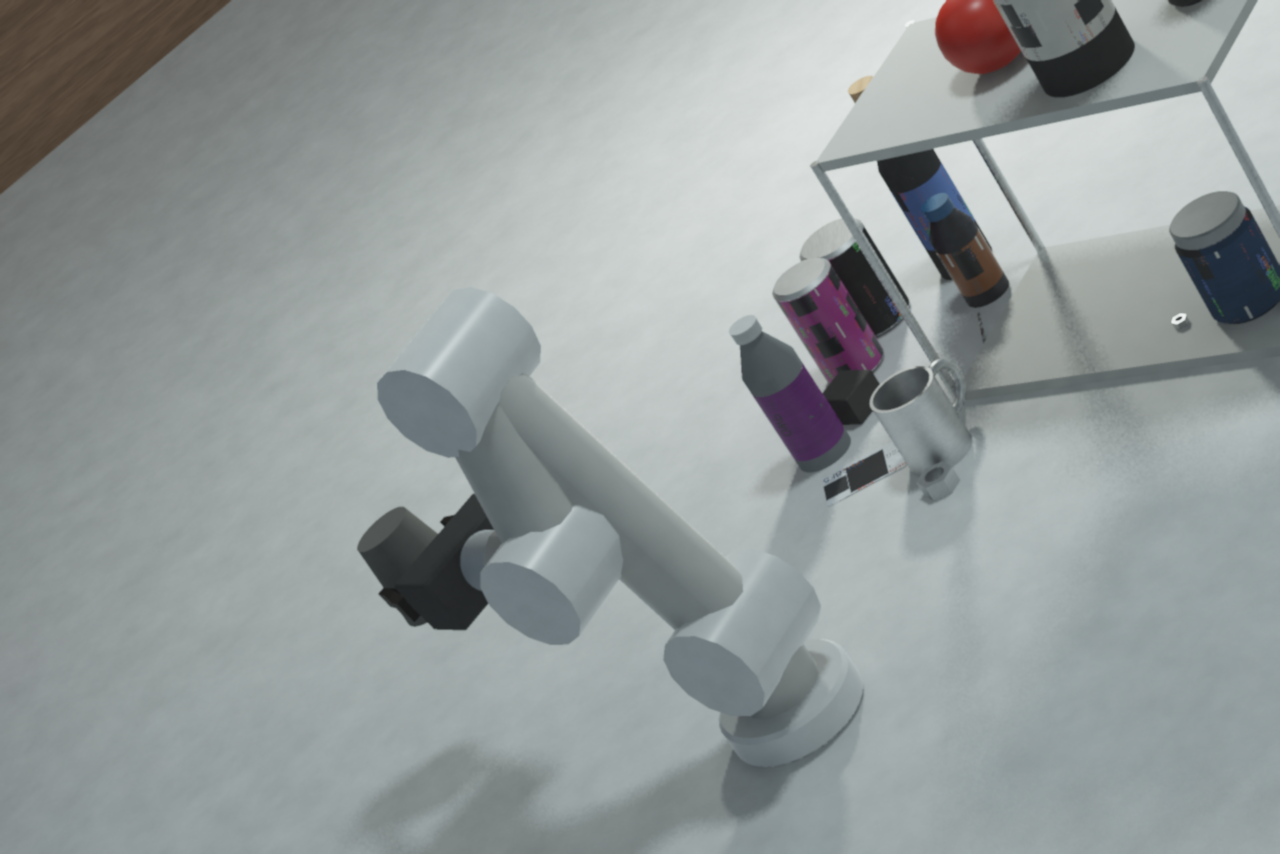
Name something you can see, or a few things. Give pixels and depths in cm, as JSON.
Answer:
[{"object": "mug", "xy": [923, 415], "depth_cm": 272.2}, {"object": "bottle", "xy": [964, 252], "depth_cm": 292.4}]

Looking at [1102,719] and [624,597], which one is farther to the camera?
[624,597]

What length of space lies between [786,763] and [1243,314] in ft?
1.914

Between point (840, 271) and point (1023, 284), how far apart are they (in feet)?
0.614

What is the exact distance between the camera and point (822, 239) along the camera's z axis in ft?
9.869

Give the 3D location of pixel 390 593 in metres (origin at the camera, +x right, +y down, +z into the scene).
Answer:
(-0.225, 0.150, 2.659)

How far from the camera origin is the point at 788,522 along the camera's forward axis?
2830 mm

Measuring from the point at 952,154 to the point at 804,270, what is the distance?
0.391 meters

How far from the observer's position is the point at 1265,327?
2.630 meters

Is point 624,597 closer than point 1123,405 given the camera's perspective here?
No

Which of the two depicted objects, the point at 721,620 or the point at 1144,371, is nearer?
the point at 721,620

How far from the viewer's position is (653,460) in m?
3.075

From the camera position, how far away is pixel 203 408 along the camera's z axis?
3852 mm

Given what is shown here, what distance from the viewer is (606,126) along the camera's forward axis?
3.871 metres

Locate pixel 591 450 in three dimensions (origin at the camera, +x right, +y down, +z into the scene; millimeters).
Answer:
(-40, 20, 2457)

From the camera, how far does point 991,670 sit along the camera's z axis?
97.03 inches

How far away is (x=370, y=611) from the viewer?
10.332 ft

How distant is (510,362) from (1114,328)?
2.114ft
